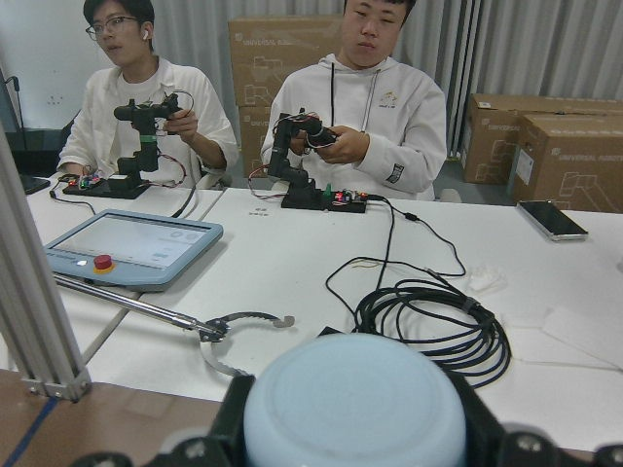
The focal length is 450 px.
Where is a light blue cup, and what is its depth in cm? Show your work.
Position in the image: (347, 399)
Opposite edges: (247, 400), (459, 400)
Size in pixels = 459 − 247 = 212 px
True size ≈ 5.8 cm
Depth = focal length × true size / size in pixels = 450 × 5.8 / 212 = 12.3 cm
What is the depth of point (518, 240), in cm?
92.6
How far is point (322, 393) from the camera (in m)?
0.123
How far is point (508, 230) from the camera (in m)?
0.966
